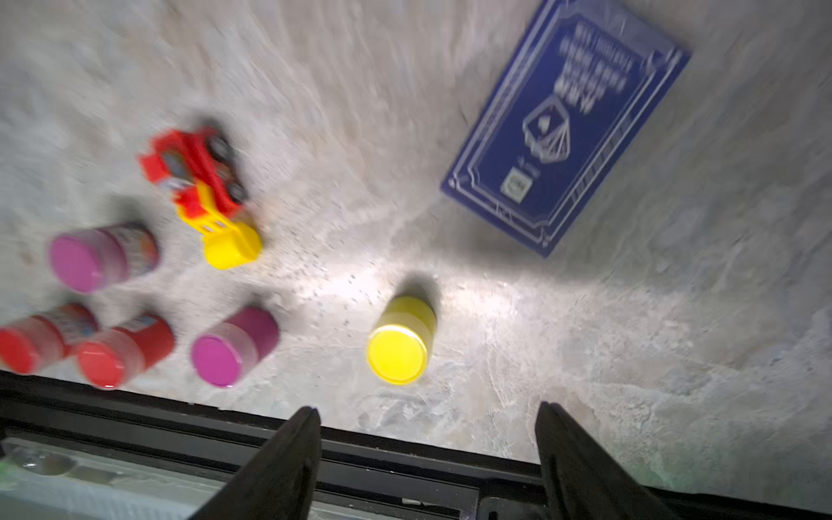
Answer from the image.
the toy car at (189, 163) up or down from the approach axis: Up.
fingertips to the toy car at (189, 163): 15.8 cm.
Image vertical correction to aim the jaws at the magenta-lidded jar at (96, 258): Up.
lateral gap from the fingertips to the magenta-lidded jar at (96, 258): Left by 17.5 cm.
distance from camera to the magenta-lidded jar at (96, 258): 15.6 cm.
